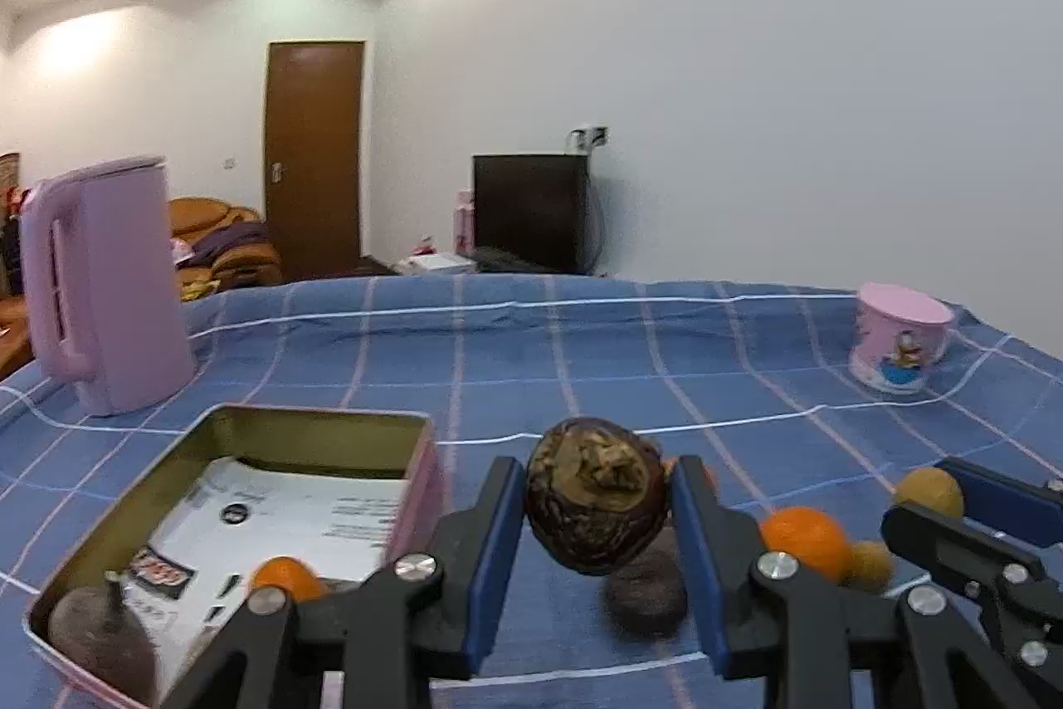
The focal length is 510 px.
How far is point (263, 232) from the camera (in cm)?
293.5
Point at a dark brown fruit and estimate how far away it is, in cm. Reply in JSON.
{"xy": [599, 499], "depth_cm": 11.2}
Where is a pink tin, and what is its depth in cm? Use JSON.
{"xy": [903, 326], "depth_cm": 40.0}
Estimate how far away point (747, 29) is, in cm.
117.6
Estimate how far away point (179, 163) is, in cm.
277.5
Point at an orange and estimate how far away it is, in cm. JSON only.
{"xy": [807, 533], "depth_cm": 20.0}
